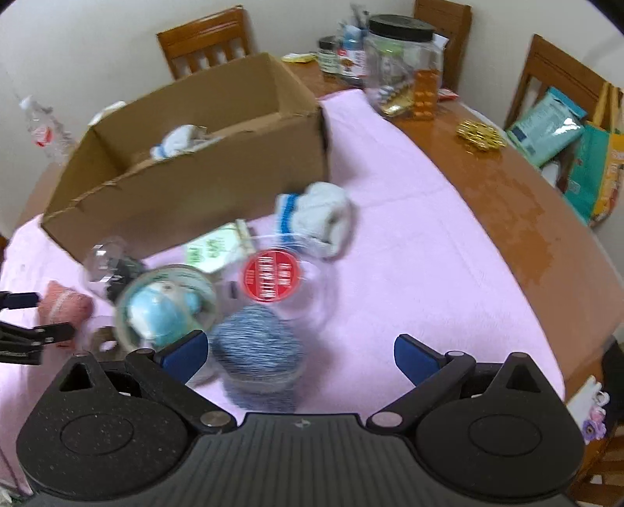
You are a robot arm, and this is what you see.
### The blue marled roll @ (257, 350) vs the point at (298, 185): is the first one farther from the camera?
No

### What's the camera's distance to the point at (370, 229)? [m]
~0.260 m

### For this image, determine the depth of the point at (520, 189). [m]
~0.264 m

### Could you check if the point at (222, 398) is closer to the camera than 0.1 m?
No

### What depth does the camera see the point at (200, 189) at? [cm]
~23.3 cm

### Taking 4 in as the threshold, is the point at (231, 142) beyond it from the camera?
Yes

